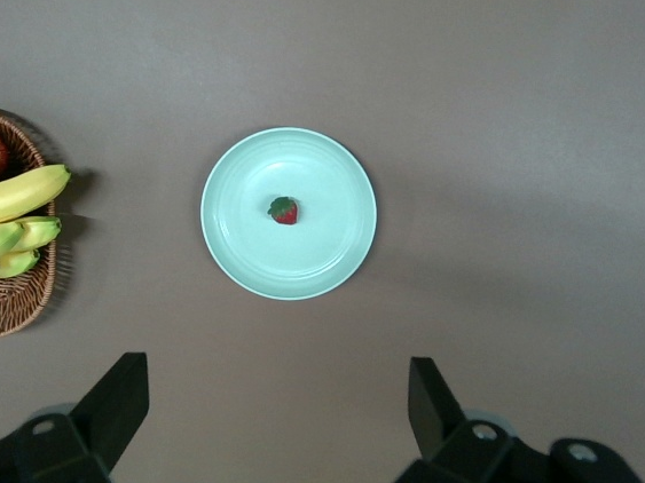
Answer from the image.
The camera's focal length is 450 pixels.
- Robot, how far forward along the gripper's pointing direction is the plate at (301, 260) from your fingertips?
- That'd be 36.2 cm.
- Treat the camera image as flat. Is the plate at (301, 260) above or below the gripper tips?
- In the camera image, the plate at (301, 260) is above the gripper tips.
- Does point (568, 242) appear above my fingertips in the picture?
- Yes.
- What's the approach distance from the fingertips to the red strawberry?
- 33.4 cm ahead.
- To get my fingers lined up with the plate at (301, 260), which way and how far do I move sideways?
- Just about 0.3 cm right.
